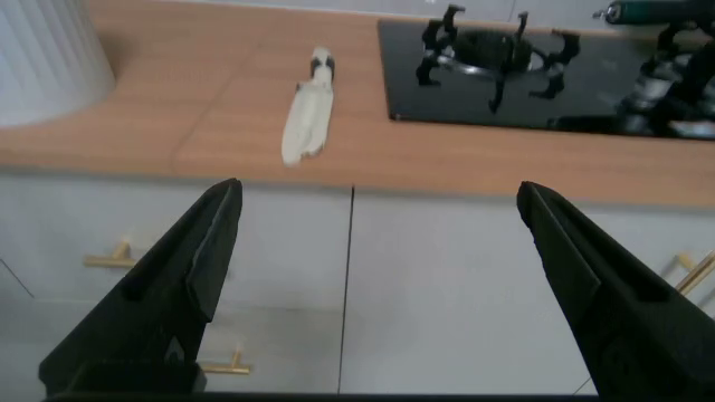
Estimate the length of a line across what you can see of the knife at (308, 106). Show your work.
Physical span: about 3.8 cm
Edges: (293, 102), (331, 113)
Span in pixels = sqrt((331 - 293)^2 + (113 - 102)^2) = 40 px
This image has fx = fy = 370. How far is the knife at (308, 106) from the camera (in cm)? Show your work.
Distance = focal length * physical span / span in pixels = 370 * 3.8 / 40 = 35.1 cm
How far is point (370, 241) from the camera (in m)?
0.347
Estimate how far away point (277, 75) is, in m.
0.446
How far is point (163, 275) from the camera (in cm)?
8.1
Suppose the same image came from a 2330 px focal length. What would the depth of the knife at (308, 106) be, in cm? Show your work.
Distance = focal length * physical span / span in pixels = 2330 * 3.8 / 40 = 221.3 cm
